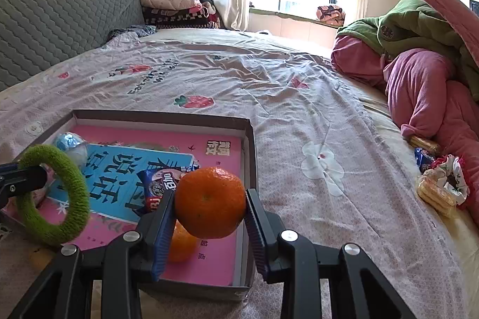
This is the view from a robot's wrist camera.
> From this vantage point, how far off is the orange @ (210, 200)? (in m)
Around 0.099 metres
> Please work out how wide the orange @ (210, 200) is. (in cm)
Around 3.5 centimetres
